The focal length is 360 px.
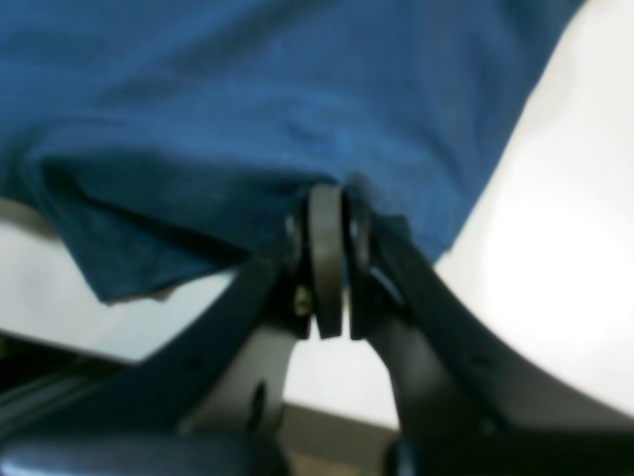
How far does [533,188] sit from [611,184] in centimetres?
4.2

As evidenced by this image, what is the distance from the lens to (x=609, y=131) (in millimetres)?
189

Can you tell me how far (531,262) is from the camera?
0.633 ft

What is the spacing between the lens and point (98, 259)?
175 mm

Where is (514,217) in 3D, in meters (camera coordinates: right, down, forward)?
(0.110, -0.011, 0.194)

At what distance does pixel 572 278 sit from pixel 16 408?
1.352 ft

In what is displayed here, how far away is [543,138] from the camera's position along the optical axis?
0.635 ft

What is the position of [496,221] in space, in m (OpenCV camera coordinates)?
(0.100, -0.009, 0.196)

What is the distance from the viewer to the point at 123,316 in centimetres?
21.3

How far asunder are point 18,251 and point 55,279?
3.0 cm

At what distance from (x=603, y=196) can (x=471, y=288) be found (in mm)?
88

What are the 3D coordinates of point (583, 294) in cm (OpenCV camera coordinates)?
(14.7, 3.1, 18.9)

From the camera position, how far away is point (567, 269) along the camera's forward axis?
19.0 centimetres

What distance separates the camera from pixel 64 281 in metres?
0.220

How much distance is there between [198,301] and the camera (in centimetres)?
19.6

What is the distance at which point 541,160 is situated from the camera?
0.634ft
